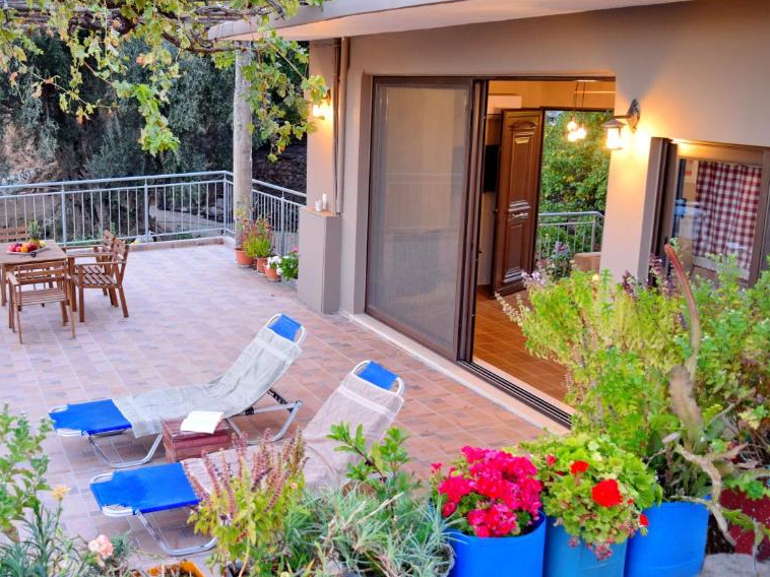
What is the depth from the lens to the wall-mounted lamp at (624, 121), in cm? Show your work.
Edges: (639, 102), (605, 145)
True size across the line of sight ~ 36.4 cm
Apparent size = sqrt((639 - 605)**2 + (145 - 102)**2) = 55 px
Focal length ~ 900 px
Depth = focal length * true size / apparent size = 900 * 36.4 / 55 = 595.6 cm
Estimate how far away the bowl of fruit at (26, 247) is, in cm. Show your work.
Edges: (7, 245), (45, 248)
True size across the line of sight ~ 40.4 cm
Apparent size = sqrt((45 - 7)**2 + (248 - 245)**2) = 38 px
Depth = focal length * true size / apparent size = 900 * 40.4 / 38 = 956.8 cm
